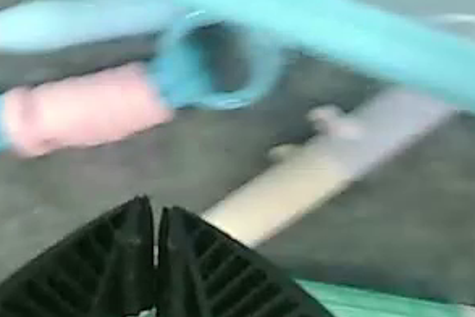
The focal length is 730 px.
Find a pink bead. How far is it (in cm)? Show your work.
Pixel: (99, 109)
Opposite edges: (3, 128), (157, 95)
Span in pixels = sqrt((157 - 3)^2 + (128 - 95)^2) = 157 px
True span ≈ 3.5 cm
Depth = focal length * true span / span in pixels = 730 * 3.5 / 157 = 16.3 cm
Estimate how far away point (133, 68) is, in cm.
16.3
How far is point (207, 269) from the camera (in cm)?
11.7
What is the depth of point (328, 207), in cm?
17.8
